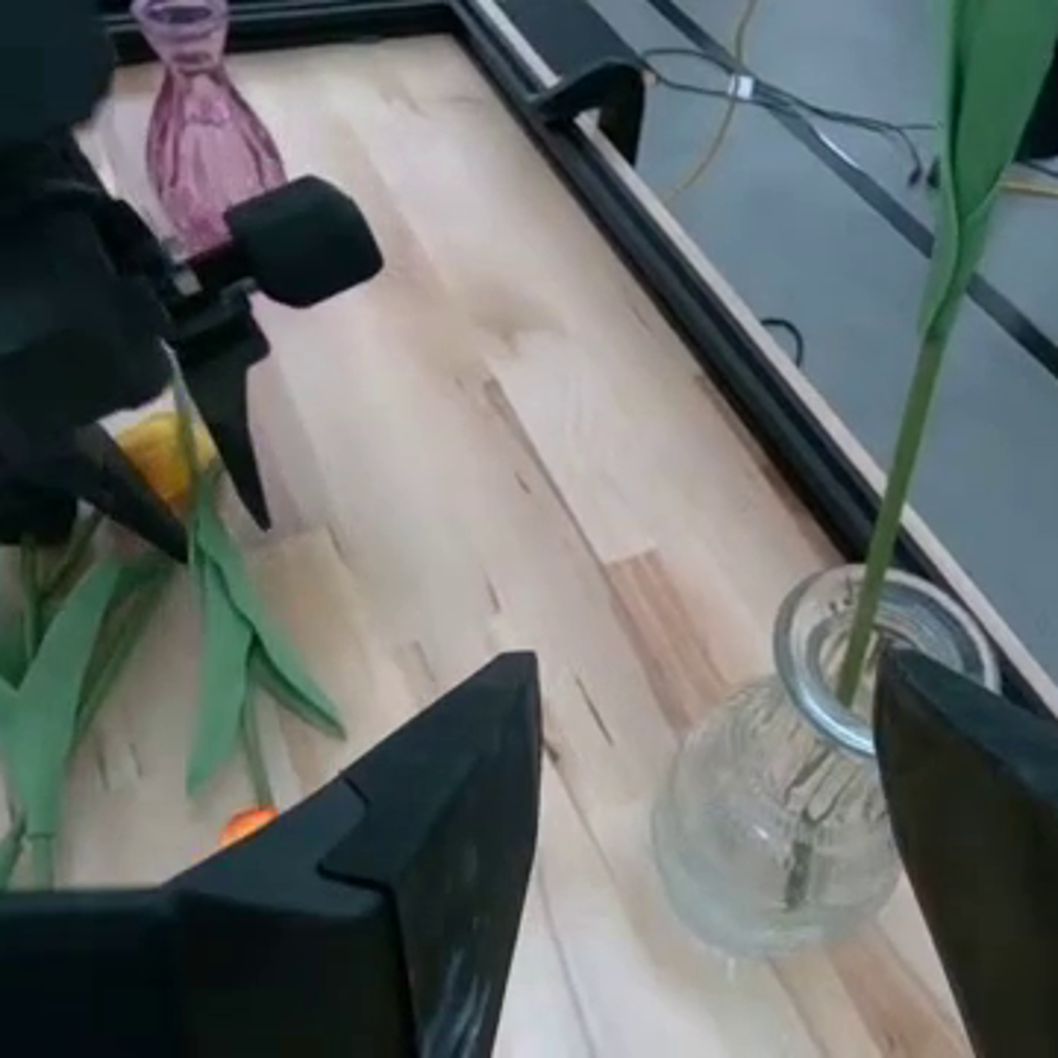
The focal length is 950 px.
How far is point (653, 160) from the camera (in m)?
2.175
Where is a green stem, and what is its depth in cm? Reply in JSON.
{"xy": [924, 380], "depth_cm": 18.4}
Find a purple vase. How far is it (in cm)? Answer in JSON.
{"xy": [213, 160], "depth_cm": 42.5}
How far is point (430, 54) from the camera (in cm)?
60.9
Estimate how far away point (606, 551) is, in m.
0.381
